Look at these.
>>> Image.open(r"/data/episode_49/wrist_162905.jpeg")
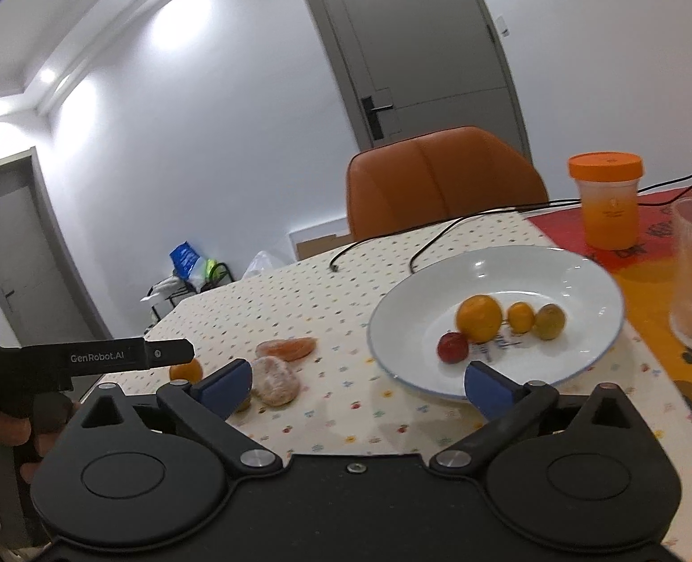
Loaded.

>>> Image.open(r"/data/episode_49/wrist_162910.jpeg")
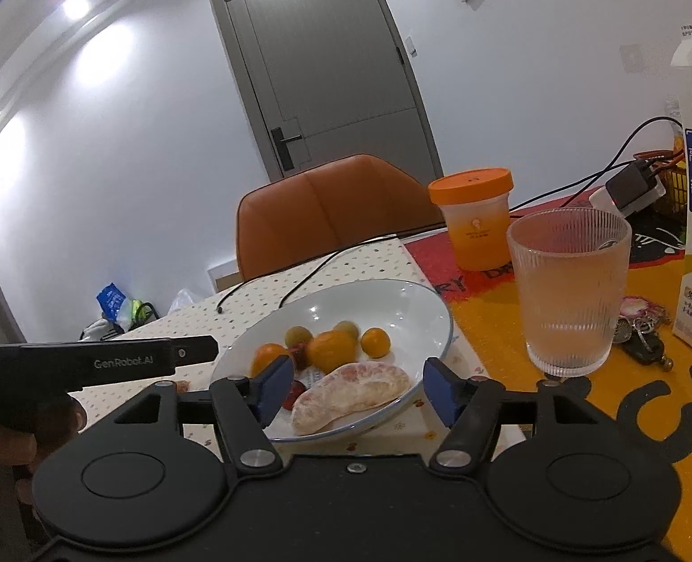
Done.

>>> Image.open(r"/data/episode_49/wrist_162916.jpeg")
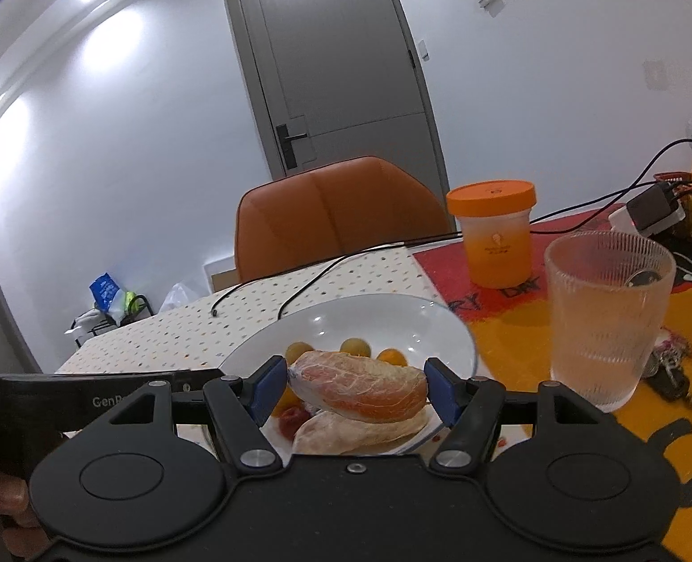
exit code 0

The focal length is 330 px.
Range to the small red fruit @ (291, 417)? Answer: 21.4 centimetres.
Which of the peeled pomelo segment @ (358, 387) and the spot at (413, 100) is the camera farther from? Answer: The spot at (413, 100).
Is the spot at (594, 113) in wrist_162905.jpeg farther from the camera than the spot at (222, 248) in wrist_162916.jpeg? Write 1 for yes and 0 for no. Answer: 0
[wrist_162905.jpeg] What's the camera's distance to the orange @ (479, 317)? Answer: 24.0 centimetres.
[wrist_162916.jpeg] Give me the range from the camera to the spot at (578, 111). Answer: 57.2 centimetres.
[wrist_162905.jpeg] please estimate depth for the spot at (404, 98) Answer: 148.8 centimetres.
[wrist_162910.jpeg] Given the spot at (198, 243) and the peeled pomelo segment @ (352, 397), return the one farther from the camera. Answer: The spot at (198, 243).
